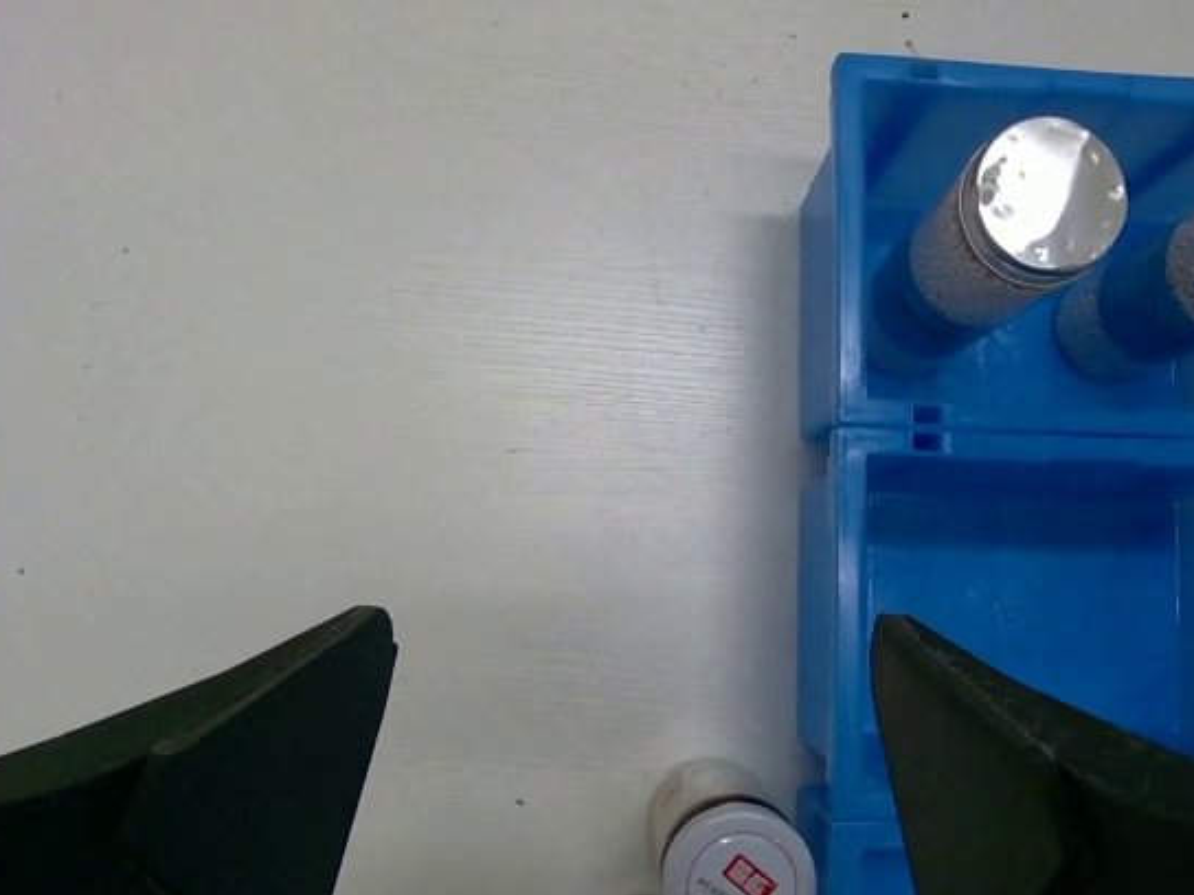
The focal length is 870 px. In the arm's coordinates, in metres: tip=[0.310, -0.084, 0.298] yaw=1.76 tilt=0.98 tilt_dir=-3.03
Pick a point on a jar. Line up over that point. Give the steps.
Jar: pixel (738, 885)
Spot straight below the gripper: (586, 620)
Gap right in the picture ≈ 0.059 m
Gap up in the picture ≈ -0.103 m
Picture right, in the arm's axes = (cos(yaw), sin(yaw)) = (cos(1.76), sin(1.76)) = (-0.188, 0.982)
Picture up, in the arm's axes = (-sin(yaw), cos(yaw)) = (-0.982, -0.188)
Move = gap right × picture right + gap up × picture up = 0.059 × (-0.188, 0.982) + (-0.103) × (-0.982, -0.188) = (0.090, 0.077) m
Goal = tip + move = (0.310, -0.084) + (0.090, 0.077) = (0.400, -0.007) m
Distance to move = √(0.090² + 0.077²) = 0.118 m
Lined up to begin with (within 0.02 m)? 0.118 ≥ 0.02, so no
